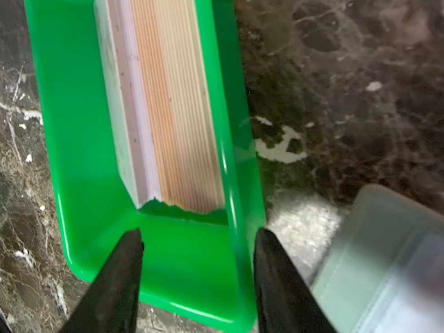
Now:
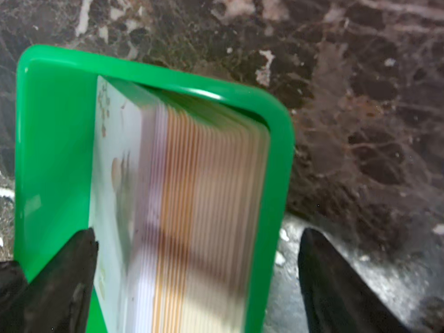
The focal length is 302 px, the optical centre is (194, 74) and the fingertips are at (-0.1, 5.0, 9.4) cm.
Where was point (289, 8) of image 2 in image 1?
out of view
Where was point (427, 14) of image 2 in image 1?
out of view
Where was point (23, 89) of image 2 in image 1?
[30, 4]
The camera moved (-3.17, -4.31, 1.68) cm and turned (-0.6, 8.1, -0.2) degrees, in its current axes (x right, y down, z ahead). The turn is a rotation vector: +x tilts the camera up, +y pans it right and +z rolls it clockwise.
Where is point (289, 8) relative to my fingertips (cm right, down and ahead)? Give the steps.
Match in image 1: out of view, so can't triangulate
Depth by eye ≈ 10.7 cm
Right of the camera = (x − centre x) × depth ÷ focal length = (289 − 194) × 10.7 ÷ 302 = 3.4 cm
Down from the camera = (y − centre y) × depth ÷ focal length = (8 − 74) × 10.7 ÷ 302 = -2.3 cm
Offset = (right, down, depth) − fingertips = (3.4, -2.3, 10.7) − (-0.1, 5.0, 9.4) = (3.5, -7.3, 1.3) cm
Between the fingers? no
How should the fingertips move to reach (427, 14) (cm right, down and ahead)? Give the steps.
Match in image 1: out of view, so can't triangulate
Depth by eye ≈ 9.2 cm
Right of the camera = (x − centre x) × depth ÷ focal length = (427 − 194) × 9.2 ÷ 302 = 7.1 cm
Down from the camera = (y − centre y) × depth ÷ focal length = (14 − 74) × 9.2 ÷ 302 = -1.8 cm
Offset = (right, down, depth) − fingertips = (7.1, -1.8, 9.2) − (-0.1, 5.0, 9.4) = (7.2, -6.8, -0.2) cm
Between the fingers? no
